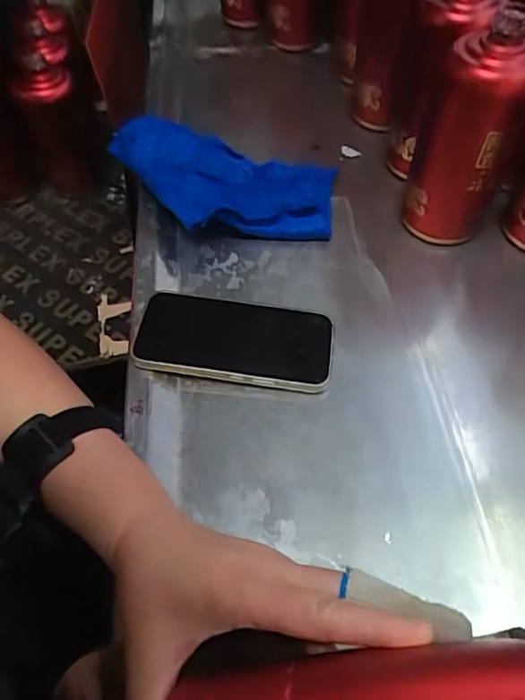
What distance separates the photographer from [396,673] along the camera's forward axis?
8.19 inches

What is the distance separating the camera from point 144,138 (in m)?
0.495

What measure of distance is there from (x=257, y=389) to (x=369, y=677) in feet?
0.733

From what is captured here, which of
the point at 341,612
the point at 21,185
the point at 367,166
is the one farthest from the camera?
the point at 21,185

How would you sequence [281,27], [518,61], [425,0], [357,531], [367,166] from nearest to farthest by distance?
[357,531], [518,61], [425,0], [367,166], [281,27]

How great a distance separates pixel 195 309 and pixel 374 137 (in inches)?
11.98

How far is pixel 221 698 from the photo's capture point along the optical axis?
0.218m

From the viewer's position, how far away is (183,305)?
428 millimetres

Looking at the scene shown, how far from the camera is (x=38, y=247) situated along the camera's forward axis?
0.699 metres

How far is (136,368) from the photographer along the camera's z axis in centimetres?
40.2

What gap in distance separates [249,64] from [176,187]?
0.847ft

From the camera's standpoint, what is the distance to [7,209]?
74.8 cm

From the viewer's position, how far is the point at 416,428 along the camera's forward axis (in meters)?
0.375

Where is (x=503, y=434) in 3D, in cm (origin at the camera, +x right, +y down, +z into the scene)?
(27.0, 9.5, 57.6)

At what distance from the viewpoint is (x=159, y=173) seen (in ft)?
1.583

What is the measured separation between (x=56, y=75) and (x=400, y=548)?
0.678 meters

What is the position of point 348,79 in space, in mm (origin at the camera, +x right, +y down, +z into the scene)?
(103, -323, 615)

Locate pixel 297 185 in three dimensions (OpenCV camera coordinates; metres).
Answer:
(0.035, -0.161, 0.505)

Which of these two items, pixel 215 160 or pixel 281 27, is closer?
pixel 215 160

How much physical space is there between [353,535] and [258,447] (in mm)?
89

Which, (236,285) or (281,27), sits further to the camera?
(281,27)

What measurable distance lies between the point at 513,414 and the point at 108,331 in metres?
0.470
